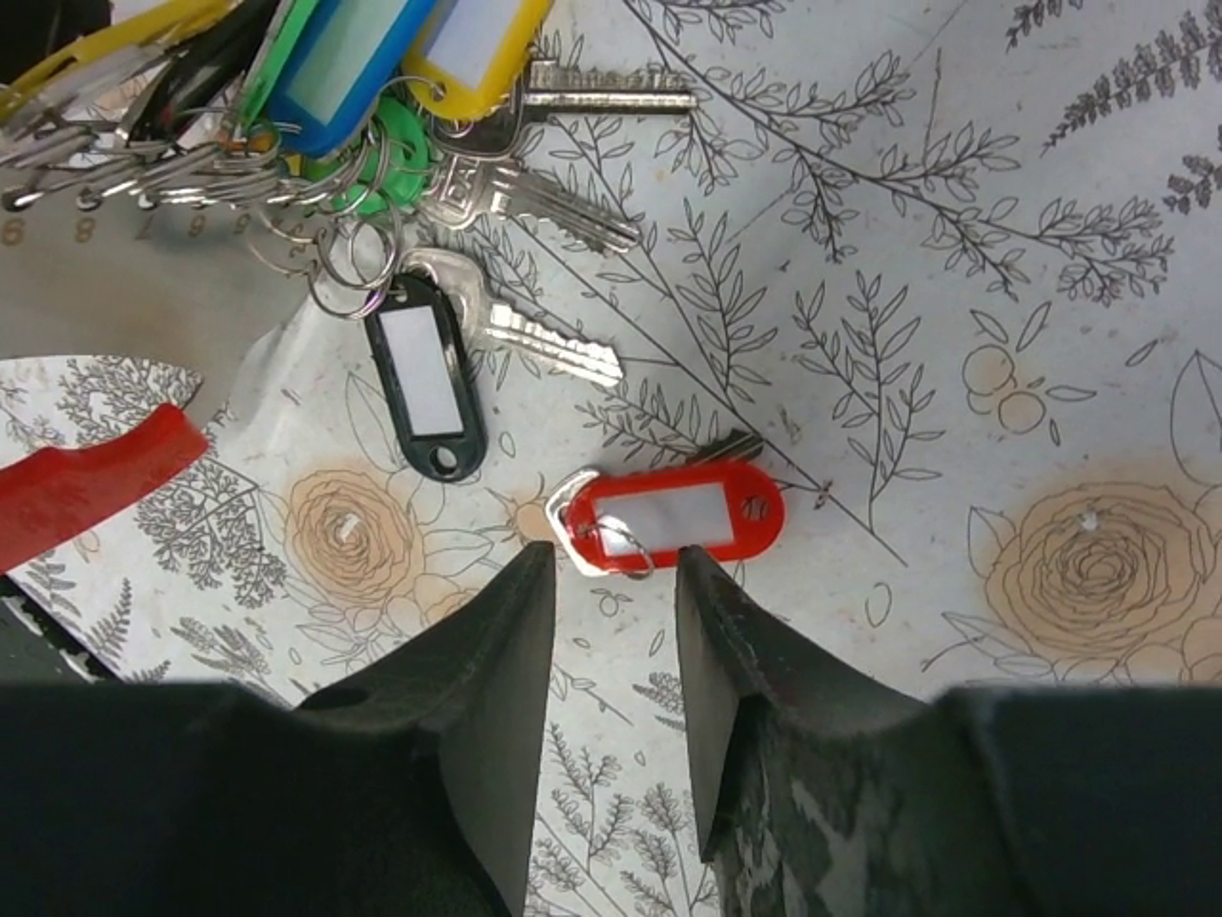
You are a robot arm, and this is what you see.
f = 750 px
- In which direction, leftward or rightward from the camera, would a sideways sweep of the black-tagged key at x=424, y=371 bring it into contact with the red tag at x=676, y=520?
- rightward
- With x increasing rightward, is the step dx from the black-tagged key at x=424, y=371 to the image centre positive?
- yes
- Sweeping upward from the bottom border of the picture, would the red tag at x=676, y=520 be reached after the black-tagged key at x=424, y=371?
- no
